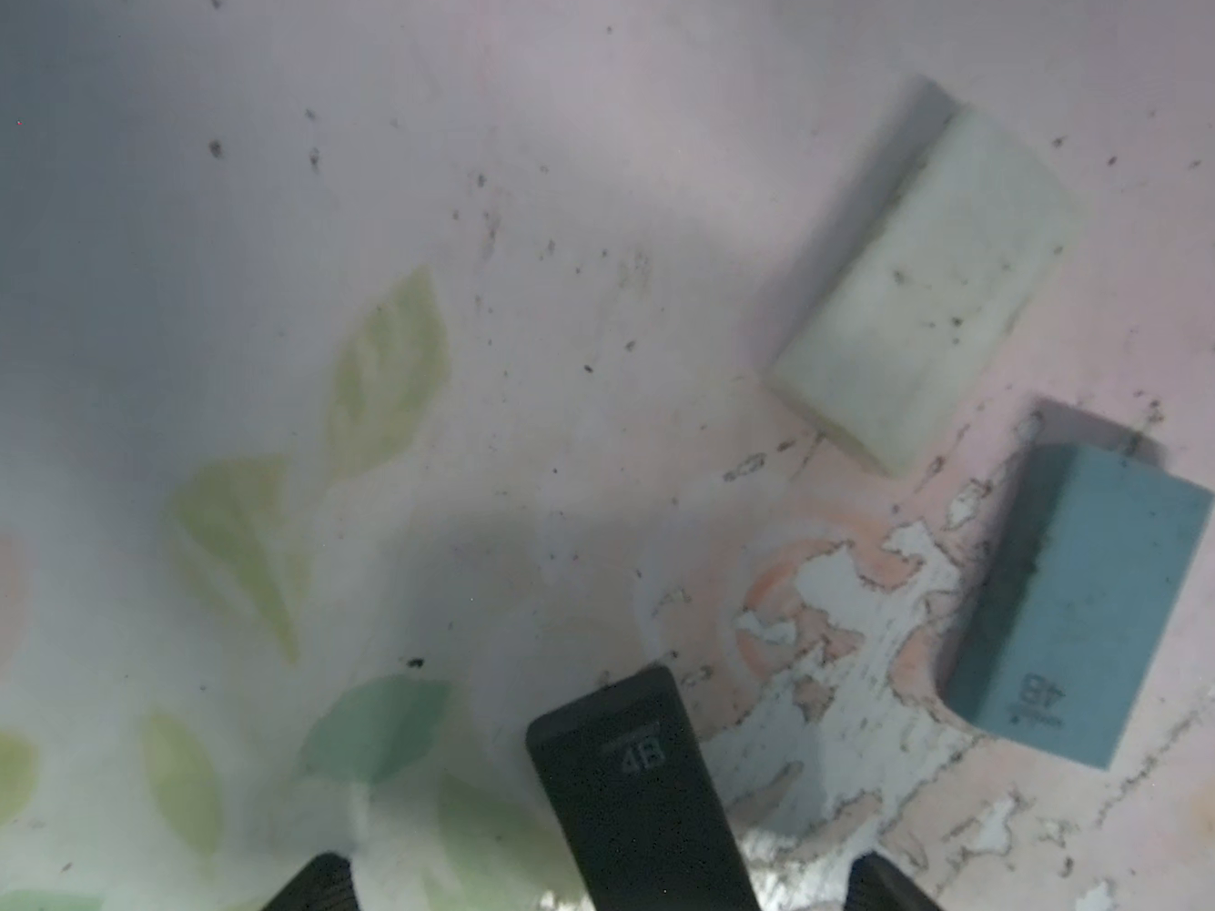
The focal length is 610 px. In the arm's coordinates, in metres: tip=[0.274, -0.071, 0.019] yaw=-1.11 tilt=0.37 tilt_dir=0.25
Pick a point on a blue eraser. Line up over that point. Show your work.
Blue eraser: at (1105, 525)
Spot straight below the gripper: (608, 847)
Gap right in the picture ≈ 0.075 m
Gap up in the picture ≈ 0.046 m
Picture right, in the arm's axes = (cos(yaw), sin(yaw)) = (cos(-1.11), sin(-1.11)) = (0.445, -0.896)
Picture up, in the arm's axes = (-sin(yaw), cos(yaw)) = (0.896, 0.445)
Move = gap right · picture right + gap up · picture up = 0.075 · (0.445, -0.896) + 0.046 · (0.896, 0.445) = (0.075, -0.047) m
New position = tip + move = (0.274, -0.071) + (0.075, -0.047) = (0.349, -0.118) m
Length of the move = √(0.075² + (-0.047)²) = 0.089 m
Lined up before the move (within 0.02 m)? 0.089 ≥ 0.02, so no
